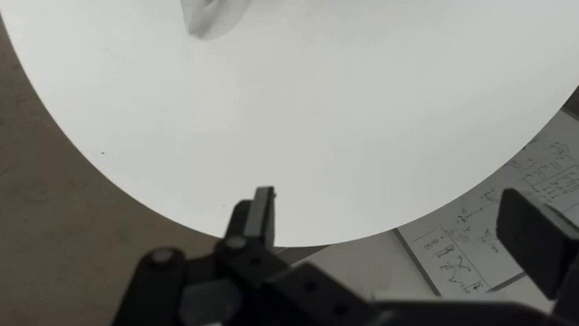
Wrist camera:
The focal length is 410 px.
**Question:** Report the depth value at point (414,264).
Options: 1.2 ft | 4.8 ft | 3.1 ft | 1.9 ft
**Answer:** 4.8 ft

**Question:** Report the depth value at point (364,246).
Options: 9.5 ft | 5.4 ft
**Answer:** 5.4 ft

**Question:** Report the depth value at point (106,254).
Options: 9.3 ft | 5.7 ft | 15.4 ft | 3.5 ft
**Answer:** 5.7 ft

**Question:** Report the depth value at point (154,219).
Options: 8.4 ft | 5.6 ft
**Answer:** 5.6 ft

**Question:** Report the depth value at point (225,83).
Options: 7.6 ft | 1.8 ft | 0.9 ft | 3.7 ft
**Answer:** 1.8 ft

